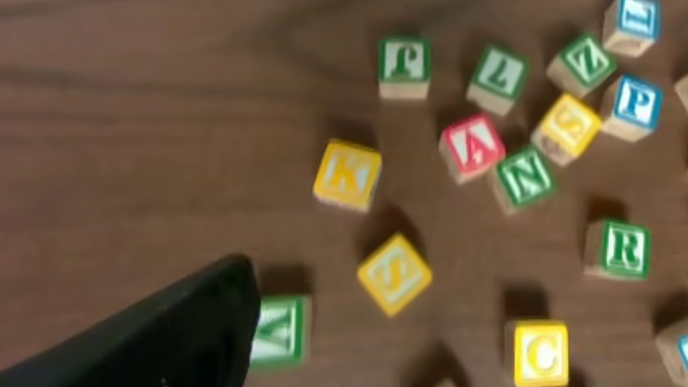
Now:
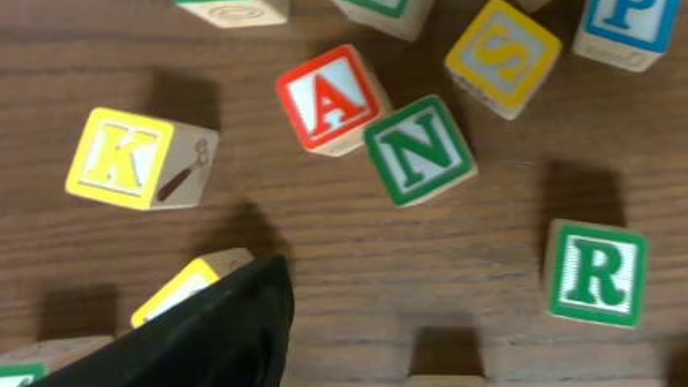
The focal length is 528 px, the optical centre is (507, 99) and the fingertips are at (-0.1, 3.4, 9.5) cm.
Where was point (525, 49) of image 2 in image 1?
[582, 122]
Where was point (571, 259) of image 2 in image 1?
[611, 241]
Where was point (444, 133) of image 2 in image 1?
[541, 168]
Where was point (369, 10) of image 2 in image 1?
[493, 94]
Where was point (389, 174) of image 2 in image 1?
[511, 190]
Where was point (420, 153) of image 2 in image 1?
[528, 179]
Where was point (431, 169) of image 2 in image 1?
[534, 188]
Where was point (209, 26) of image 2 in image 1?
[376, 96]
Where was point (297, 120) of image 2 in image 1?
[456, 156]
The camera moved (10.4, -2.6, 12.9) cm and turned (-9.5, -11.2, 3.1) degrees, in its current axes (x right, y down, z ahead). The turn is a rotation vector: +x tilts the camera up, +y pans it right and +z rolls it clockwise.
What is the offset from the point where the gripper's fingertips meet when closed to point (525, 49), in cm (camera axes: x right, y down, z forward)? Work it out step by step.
In image 1: (582, 122)
Lens distortion: small
Corrected for the turn = (582, 122) rotated by (9.5, 11.2, -3.1) degrees = (692, 26)
Parallax in x = 692 - 525 = 167 px
Pixels from centre = 692 - 507 = 185 px
Depth = (focal length * move right - pixels from centre * move ahead) / parallax = (528 * 10.4 - 185 * 12.9) / 167 = (5491.2 - 2386.5) / 167 = 3104.7 / 167 = 18.6 cm
Right of the camera = (x - centre x) * depth / focal length = (525 - 507) * 18.6 / 528 = 0.6 cm
Down from the camera = (y - centre y) * depth / focal length = (49 - 99) * 18.6 / 528 = -1.8 cm
Offset = (right, down, depth) - fingertips = (0.6, -1.8, 18.6) - (-0.1, 3.4, 9.5) = (0.7, -5.2, 9.1) cm
Between the fingers? no
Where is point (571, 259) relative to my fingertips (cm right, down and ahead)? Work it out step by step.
In image 1: (611, 241)
Lens distortion: small
Corrected for the turn = (611, 241) rotated by (9.5, 11.2, -3.1) degrees = (725, 147)
Parallax in x = 725 - 571 = 154 px
Pixels from centre = 725 - 507 = 218 px
Depth = (focal length * move right - pixels from centre * move ahead) / parallax = (528 * 10.4 - 218 * 12.9) / 154 = (5491.2 - 2812.2) / 154 = 2679 / 154 = 17.4 cm
Right of the camera = (x - centre x) * depth / focal length = (571 - 507) * 17.4 / 528 = 2.1 cm
Down from the camera = (y - centre y) * depth / focal length = (259 - 99) * 17.4 / 528 = 5.3 cm
Offset = (right, down, depth) - fingertips = (2.1, 5.3, 17.4) - (-0.1, 3.4, 9.5) = (2.2, 1.9, 7.9) cm
Between the fingers? no
